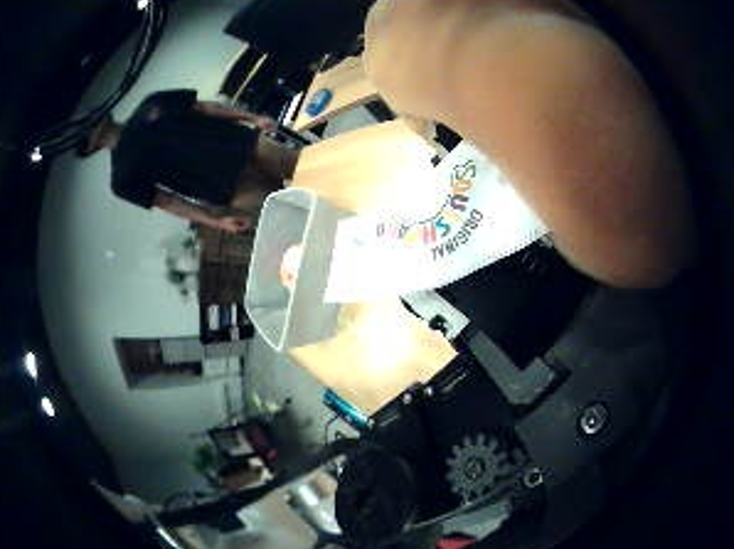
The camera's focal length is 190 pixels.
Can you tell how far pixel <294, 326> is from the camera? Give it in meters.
Pixel <294, 326> appears at a camera distance of 0.353 m.
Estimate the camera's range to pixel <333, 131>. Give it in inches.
The camera is separated from pixel <333, 131> by 64.9 in.
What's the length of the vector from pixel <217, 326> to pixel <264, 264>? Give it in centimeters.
A straight line from pixel <217, 326> to pixel <264, 264> would be 234.0 cm long.
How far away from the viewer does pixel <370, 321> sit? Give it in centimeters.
Measured from the camera, pixel <370, 321> is 41.5 cm away.
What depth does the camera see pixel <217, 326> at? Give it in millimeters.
The distance from the camera to pixel <217, 326> is 1960 mm.
